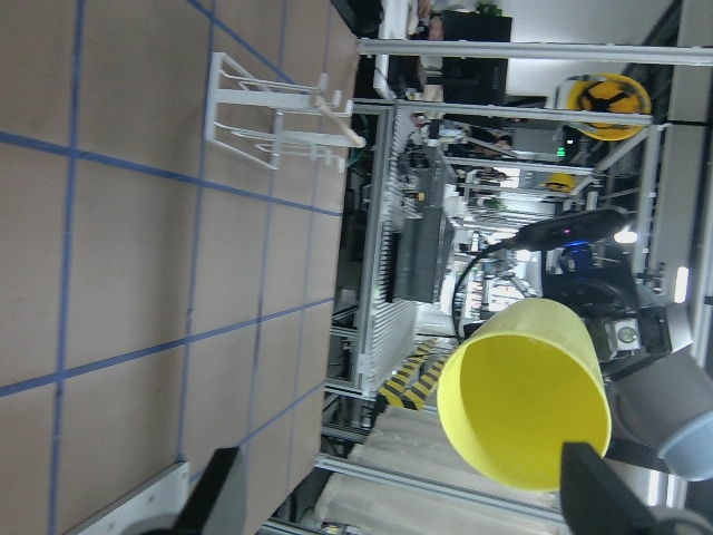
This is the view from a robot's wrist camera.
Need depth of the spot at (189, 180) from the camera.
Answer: Around 74.2 centimetres
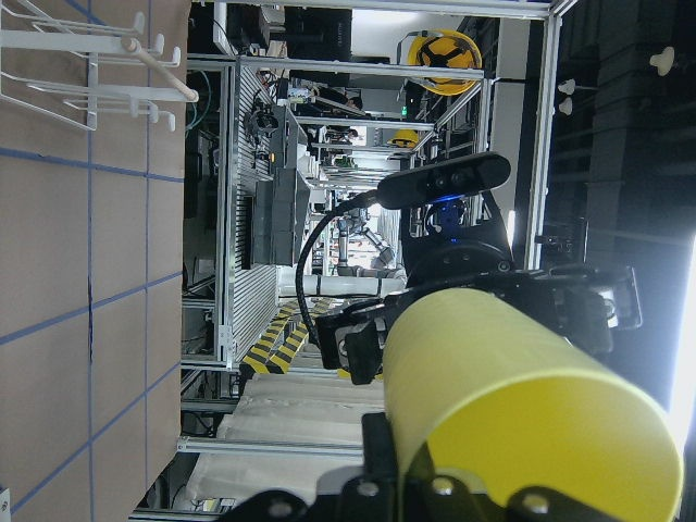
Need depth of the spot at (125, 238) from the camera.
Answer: Around 98.6 centimetres
